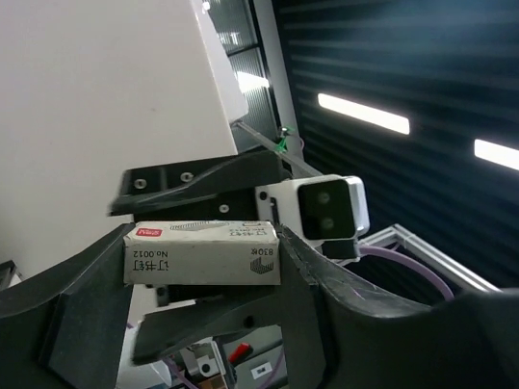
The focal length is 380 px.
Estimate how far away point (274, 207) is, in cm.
27.7
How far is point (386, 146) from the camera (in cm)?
357.5
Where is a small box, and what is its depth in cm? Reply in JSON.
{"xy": [205, 251], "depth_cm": 12.1}
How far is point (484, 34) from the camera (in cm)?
225.8
